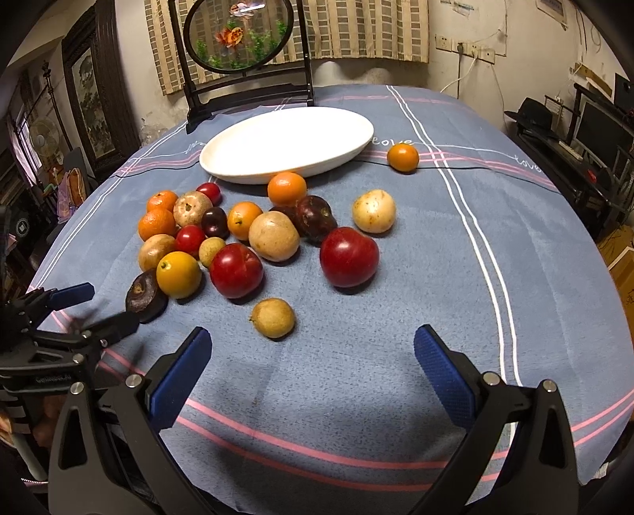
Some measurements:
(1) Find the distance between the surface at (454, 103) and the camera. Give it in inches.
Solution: 18.4
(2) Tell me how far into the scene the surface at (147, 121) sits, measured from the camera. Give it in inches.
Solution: 46.9
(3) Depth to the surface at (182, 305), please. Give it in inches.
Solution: 7.0
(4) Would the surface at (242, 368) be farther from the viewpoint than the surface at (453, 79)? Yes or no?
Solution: No.
